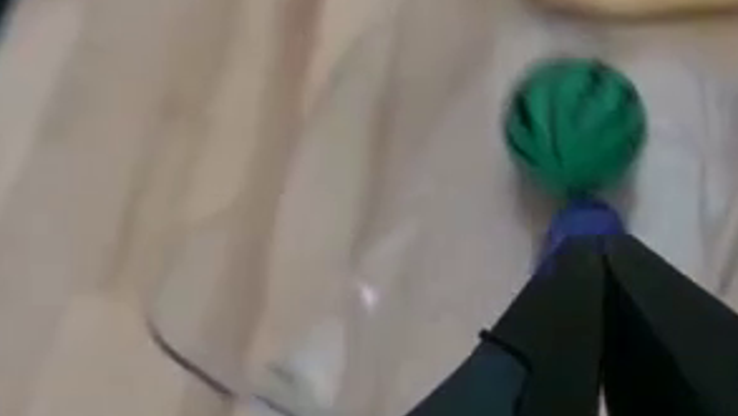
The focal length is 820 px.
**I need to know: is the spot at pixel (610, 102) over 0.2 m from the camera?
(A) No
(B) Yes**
(B) Yes

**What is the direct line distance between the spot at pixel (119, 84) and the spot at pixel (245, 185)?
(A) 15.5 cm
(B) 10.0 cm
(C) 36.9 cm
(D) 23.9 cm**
(B) 10.0 cm

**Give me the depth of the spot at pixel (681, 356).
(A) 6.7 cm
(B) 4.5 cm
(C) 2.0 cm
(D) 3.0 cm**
(A) 6.7 cm

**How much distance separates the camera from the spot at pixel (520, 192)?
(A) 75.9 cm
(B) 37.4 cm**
(B) 37.4 cm

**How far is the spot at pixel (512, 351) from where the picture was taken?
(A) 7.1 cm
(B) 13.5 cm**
(A) 7.1 cm

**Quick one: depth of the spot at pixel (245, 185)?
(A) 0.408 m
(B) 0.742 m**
(A) 0.408 m

